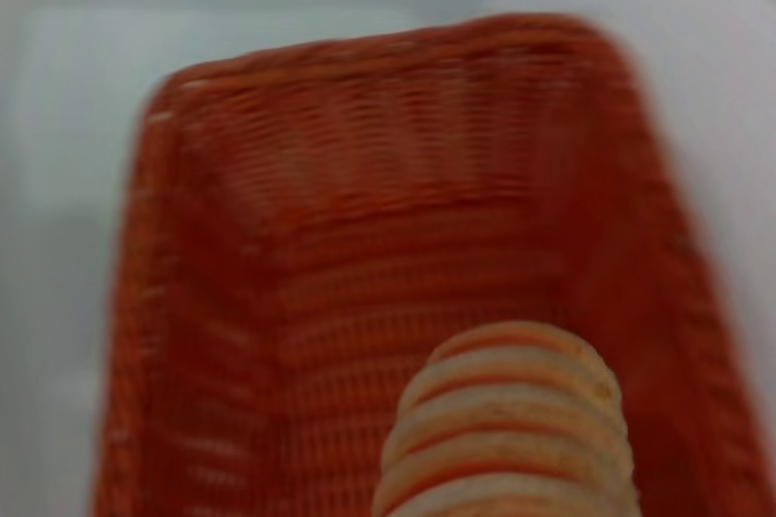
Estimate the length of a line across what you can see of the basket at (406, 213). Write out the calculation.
True span: about 20.1 cm
Edge pixels: (116, 283), (710, 283)
Span in pixels = 710 - 116 = 594 px
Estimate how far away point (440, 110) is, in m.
0.385
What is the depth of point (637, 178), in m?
0.325
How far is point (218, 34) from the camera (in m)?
0.512
